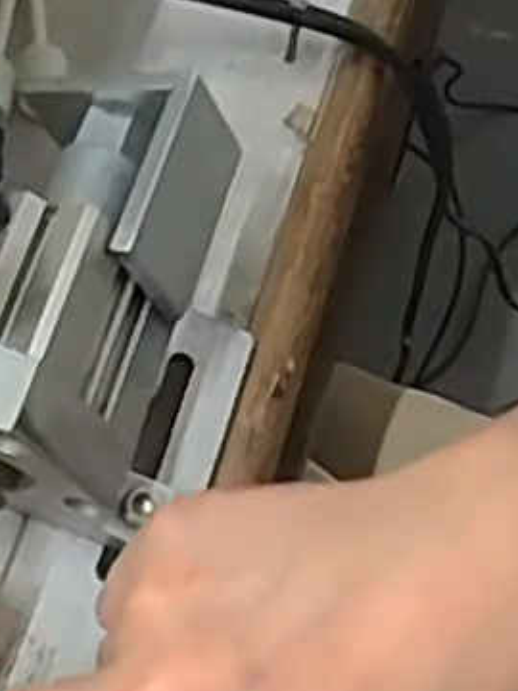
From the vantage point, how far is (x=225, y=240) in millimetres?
432

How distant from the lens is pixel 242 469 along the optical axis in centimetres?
38.1

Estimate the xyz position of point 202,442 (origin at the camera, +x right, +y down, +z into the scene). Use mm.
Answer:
(-18, 30, 375)

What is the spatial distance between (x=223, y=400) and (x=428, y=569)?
151mm

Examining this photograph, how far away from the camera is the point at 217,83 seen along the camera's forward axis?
460mm

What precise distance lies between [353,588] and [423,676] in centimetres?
2.2

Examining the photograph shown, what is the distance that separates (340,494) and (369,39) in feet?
0.792

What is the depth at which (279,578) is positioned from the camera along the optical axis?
240mm

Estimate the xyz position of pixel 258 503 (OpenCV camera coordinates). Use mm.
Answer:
(0, 34, 254)

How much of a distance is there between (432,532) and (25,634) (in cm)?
14.4

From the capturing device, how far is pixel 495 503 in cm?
24.6

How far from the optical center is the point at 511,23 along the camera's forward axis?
4.833 ft

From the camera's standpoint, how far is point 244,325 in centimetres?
41.3

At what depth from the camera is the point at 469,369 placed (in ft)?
3.911

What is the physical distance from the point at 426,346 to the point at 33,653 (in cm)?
88.9

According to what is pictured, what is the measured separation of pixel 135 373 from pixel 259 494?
0.293ft

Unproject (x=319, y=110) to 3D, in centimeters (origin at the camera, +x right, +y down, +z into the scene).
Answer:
(2.2, -8.7, 45.0)

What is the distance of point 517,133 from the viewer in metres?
1.360
